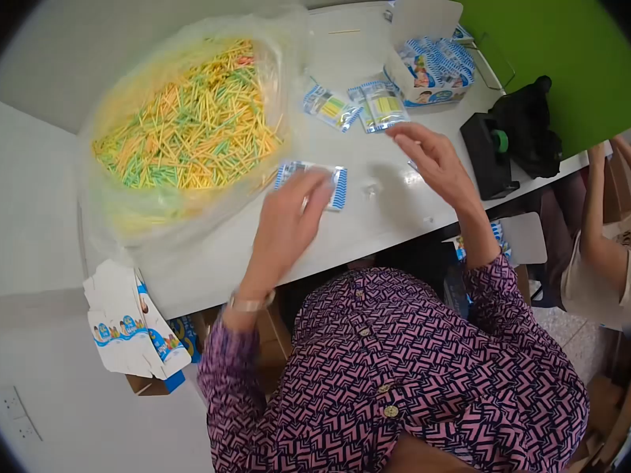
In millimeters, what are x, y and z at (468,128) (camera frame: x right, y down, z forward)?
(282, -204, 349)

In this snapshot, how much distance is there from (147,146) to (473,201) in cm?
51.7

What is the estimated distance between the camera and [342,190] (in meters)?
0.384

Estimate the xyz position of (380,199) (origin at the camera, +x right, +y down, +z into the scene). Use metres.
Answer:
(0.108, -0.061, 0.390)

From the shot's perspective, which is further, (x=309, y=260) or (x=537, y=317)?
(x=537, y=317)

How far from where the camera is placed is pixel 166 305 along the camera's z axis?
40.8 cm

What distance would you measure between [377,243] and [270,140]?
246mm

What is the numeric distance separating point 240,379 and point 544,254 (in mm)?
728

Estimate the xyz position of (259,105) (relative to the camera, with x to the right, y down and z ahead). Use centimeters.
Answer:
(-9.9, -23.0, 37.3)

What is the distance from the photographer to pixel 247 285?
252mm

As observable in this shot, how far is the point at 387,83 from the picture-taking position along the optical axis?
38.3cm

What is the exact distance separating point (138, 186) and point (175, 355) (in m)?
0.339

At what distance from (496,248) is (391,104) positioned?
29.9 centimetres

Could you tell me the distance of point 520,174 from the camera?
36.0 centimetres

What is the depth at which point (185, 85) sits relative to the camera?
32.7 centimetres

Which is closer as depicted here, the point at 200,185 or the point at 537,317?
the point at 200,185

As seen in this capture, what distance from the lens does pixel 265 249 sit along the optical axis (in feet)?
0.785

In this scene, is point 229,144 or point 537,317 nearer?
point 229,144

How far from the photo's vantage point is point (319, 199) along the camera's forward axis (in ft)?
0.847

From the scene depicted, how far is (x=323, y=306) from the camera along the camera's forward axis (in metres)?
0.412

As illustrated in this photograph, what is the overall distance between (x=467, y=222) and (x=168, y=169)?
1.544 ft
